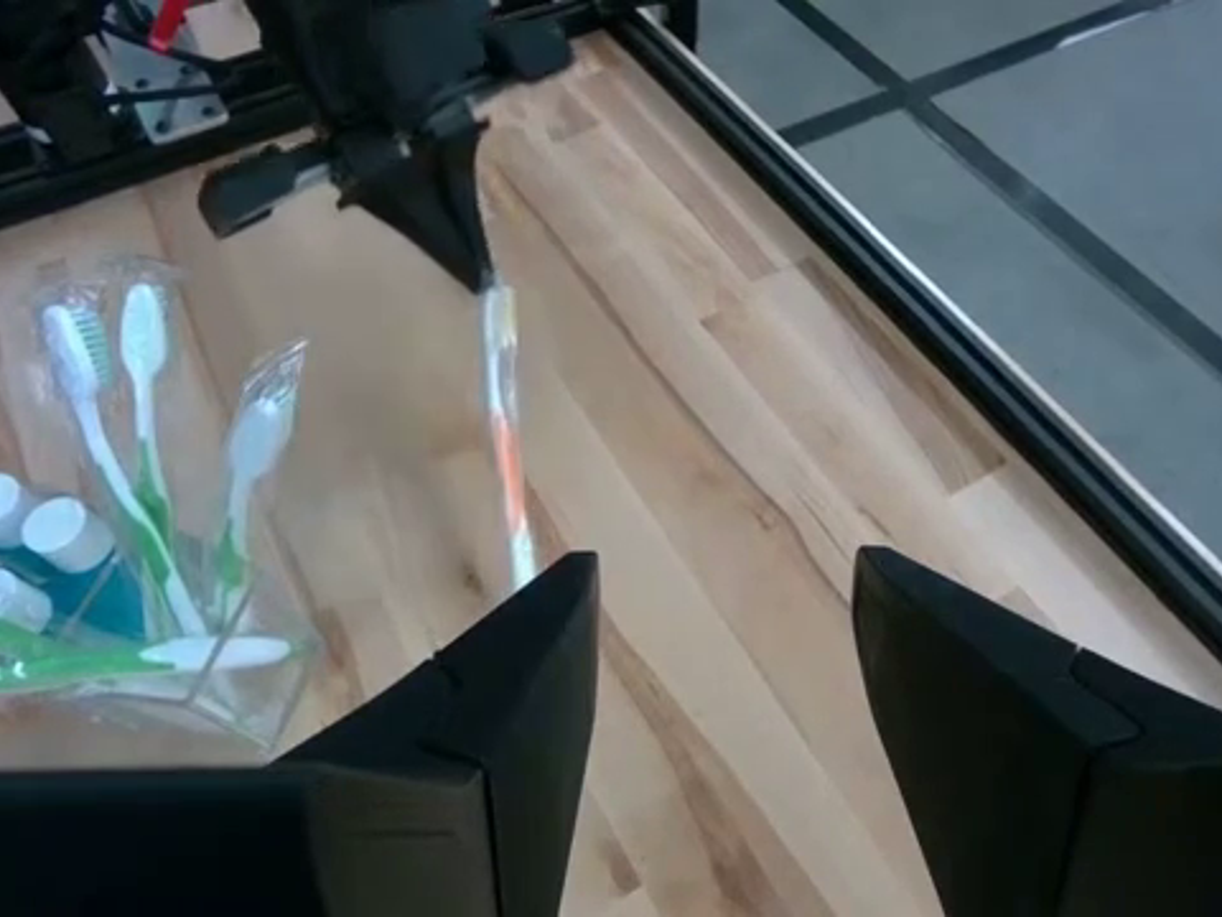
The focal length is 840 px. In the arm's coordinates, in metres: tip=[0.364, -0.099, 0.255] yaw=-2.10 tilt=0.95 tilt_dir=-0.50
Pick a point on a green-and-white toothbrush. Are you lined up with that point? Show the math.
Green-and-white toothbrush: pixel (143, 322)
Spot straight below the gripper: (711, 874)
Gap right in the image ≈ -0.191 m
Gap up in the image ≈ 0.148 m
Image right, in the arm's axes = (cos(yaw), sin(yaw)) = (cos(-2.10), sin(-2.10)) = (-0.505, -0.863)
Image up, in the arm's axes = (-sin(yaw), cos(yaw)) = (0.863, -0.505)
Move = gap right × image right + gap up × image up = -0.191 × (-0.505, -0.863) + 0.148 × (0.863, -0.505) = (0.224, 0.090) m
Goal = tip + move = (0.364, -0.099) + (0.224, 0.090) = (0.588, -0.009) m
Length of the move = √(0.224² + 0.090²) = 0.241 m
Lined up (within 0.02 m)? 0.241 ≥ 0.02, so no
